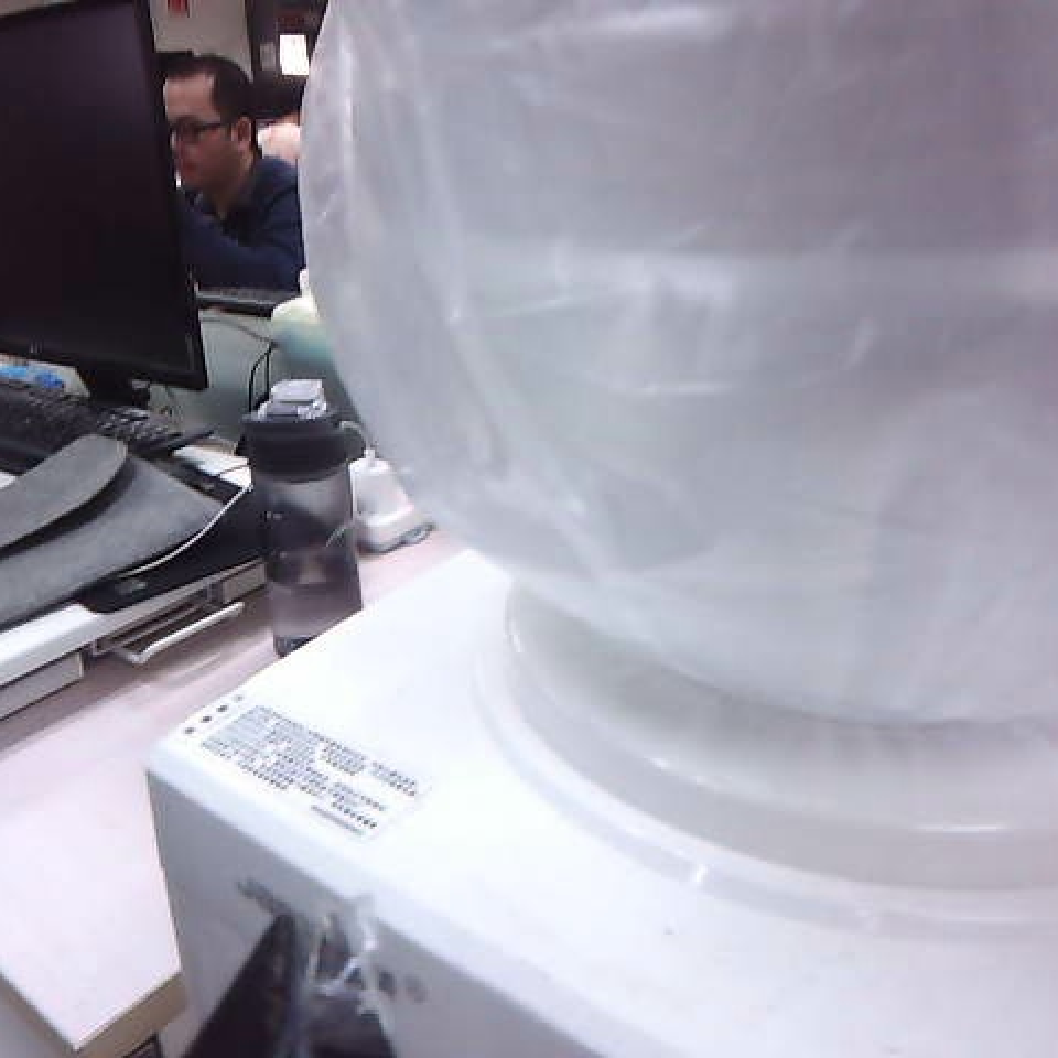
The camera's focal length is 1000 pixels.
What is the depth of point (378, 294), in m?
0.25
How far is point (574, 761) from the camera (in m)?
0.27
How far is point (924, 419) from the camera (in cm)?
15.6
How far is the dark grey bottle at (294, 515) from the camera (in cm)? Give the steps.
Actual span ~ 6.2 cm
Opposite edges: (263, 520), (350, 508)
Span in the image = sqrt((350 - 263)**2 + (520 - 508)**2) = 88 px
Distance = focal length * actual span / span in the image = 1000 * 6.2 / 88 = 70.5 cm
